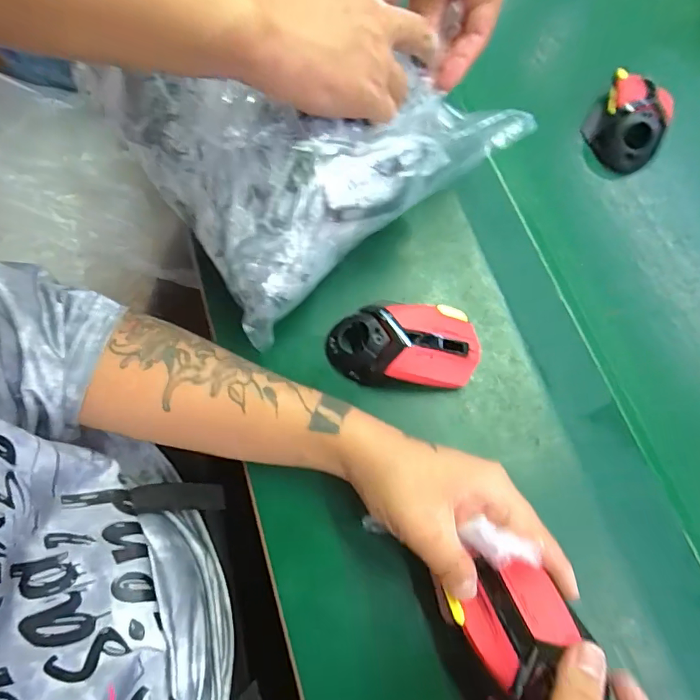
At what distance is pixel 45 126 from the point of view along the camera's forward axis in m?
0.552

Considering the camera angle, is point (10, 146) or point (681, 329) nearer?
point (681, 329)

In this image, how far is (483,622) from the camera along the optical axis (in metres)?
0.289

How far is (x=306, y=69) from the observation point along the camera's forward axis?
0.898 ft

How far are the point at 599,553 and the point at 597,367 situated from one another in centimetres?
14.1

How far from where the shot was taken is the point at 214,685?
0.370m

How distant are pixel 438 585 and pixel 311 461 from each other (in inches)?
4.54

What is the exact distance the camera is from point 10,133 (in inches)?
21.26

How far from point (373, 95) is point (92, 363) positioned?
0.260 meters

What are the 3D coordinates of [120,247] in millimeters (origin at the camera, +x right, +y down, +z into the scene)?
(-283, -126, 580)

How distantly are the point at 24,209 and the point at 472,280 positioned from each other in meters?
0.504

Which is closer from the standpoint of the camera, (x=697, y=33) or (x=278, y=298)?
(x=278, y=298)

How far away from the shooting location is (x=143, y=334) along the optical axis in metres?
0.331

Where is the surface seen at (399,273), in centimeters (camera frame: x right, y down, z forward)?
(4.5, -6.9, 42.4)

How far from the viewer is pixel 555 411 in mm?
374

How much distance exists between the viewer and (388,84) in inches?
12.42

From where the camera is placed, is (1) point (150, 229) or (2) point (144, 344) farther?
(1) point (150, 229)

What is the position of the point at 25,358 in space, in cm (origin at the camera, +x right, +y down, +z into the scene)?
(-19.8, 0.5, 28.6)

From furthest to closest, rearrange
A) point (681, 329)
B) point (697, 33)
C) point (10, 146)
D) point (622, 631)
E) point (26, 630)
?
point (697, 33) → point (10, 146) → point (681, 329) → point (622, 631) → point (26, 630)

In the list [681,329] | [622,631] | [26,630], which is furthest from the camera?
[681,329]

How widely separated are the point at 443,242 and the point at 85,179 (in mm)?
457

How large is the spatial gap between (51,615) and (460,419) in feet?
0.979

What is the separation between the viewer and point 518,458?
0.370m
